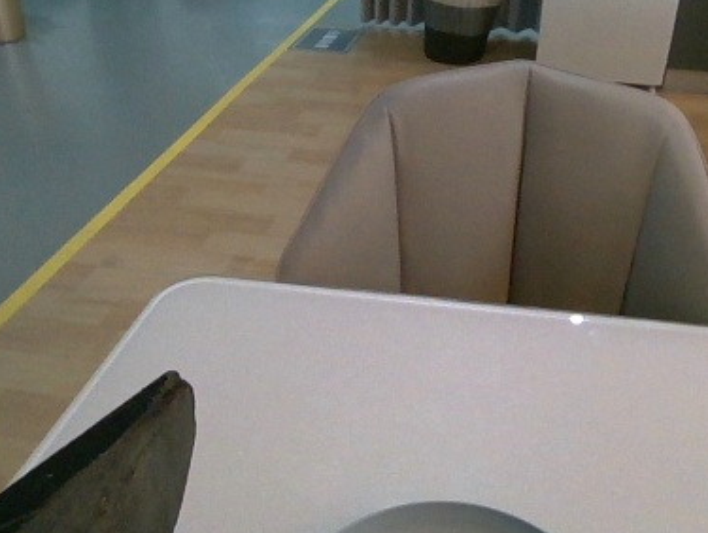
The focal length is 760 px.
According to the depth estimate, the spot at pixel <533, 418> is 0.60 meters from the camera.
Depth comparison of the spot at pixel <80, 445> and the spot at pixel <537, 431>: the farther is the spot at pixel <537, 431>.
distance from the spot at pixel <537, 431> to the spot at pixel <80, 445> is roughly 0.54 meters
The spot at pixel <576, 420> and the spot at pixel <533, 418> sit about 0.03 meters from each other.
